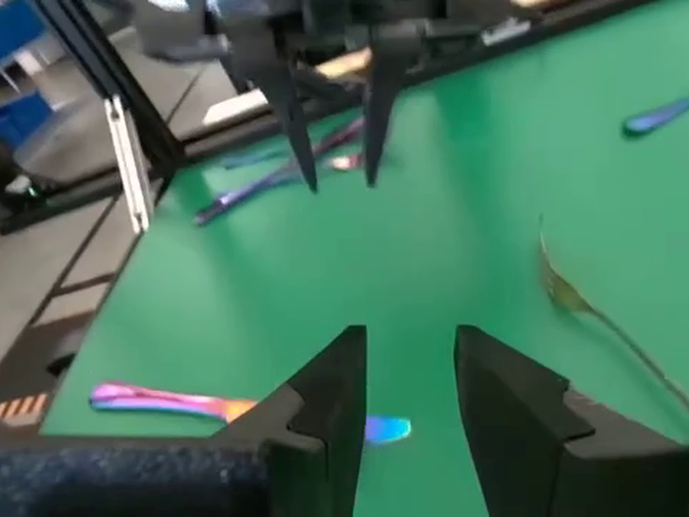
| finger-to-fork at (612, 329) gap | 169 mm. |
